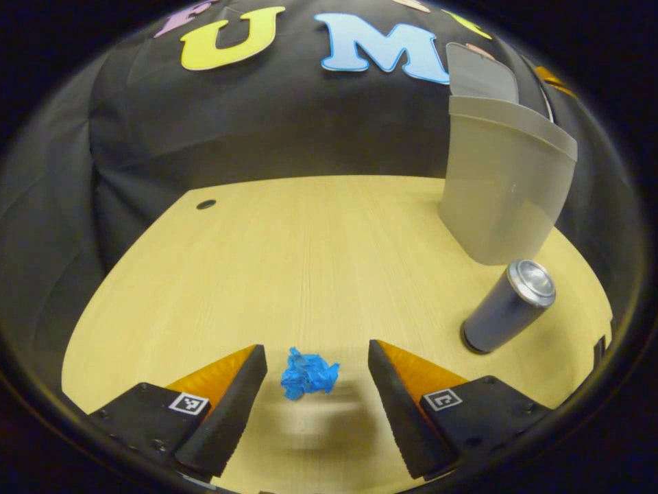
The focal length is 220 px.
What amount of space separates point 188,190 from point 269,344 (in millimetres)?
694

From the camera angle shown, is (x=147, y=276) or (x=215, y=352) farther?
(x=147, y=276)

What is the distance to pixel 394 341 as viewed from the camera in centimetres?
21.0

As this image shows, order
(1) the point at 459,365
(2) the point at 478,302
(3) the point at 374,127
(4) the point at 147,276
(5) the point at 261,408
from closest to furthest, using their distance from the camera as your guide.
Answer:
(5) the point at 261,408 → (1) the point at 459,365 → (2) the point at 478,302 → (4) the point at 147,276 → (3) the point at 374,127

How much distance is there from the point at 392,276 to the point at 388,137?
50.0 centimetres

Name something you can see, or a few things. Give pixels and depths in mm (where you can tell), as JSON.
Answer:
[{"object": "blue crumpled paper", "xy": [308, 373]}, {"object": "wooden desk", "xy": [300, 261], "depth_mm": 328}, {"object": "grey garbage bin", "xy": [502, 189]}, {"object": "grey pop can", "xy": [506, 305]}]

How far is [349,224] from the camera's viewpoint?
411 mm

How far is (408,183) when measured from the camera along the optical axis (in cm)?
59.9

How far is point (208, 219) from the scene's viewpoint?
0.451 metres

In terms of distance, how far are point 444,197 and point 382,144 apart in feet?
0.945

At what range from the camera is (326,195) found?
1.714ft

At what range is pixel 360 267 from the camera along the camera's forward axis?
0.309m

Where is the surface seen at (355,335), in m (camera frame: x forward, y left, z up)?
(0.219, -0.030, -0.108)

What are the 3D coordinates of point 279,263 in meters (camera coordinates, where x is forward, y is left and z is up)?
(0.322, 0.074, -0.029)

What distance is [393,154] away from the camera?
0.595m

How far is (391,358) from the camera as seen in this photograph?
0.366 feet

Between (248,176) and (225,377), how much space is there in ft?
2.178

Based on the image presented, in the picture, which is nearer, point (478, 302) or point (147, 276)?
point (478, 302)
